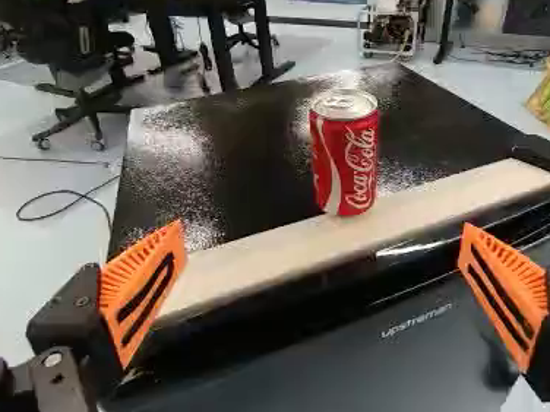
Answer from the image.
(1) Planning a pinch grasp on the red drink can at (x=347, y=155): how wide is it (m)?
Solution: I'd put it at 0.054 m.
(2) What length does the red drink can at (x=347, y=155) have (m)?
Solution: Around 0.110 m long.
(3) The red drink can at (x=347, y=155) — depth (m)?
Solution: Depth: 0.277 m.
